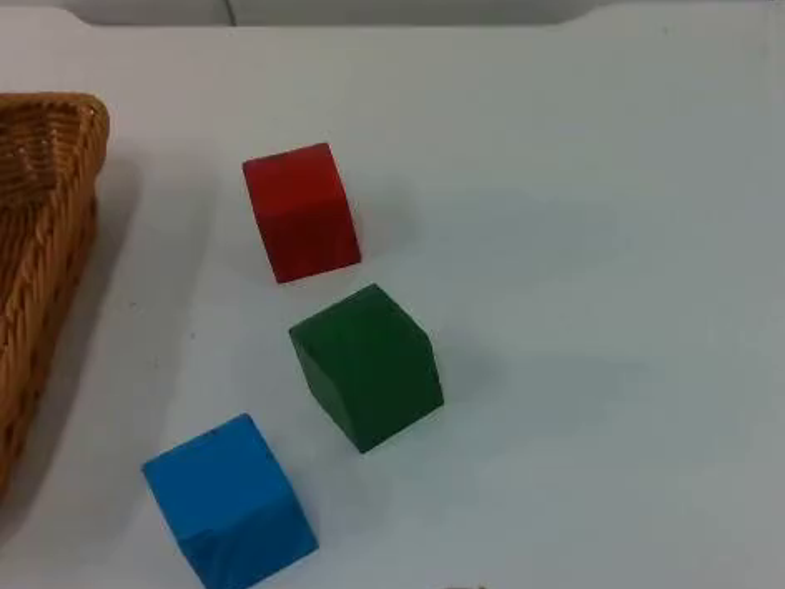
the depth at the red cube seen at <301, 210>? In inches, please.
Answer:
Depth: 21.1 in.
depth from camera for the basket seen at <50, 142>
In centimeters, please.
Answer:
59.2 cm, roughly.
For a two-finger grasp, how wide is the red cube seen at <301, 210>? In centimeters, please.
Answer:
Probably around 4.7 cm.
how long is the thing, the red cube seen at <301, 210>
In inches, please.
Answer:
My estimate is 2.7 in.
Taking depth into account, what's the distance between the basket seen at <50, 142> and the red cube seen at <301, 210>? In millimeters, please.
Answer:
Around 173 mm.
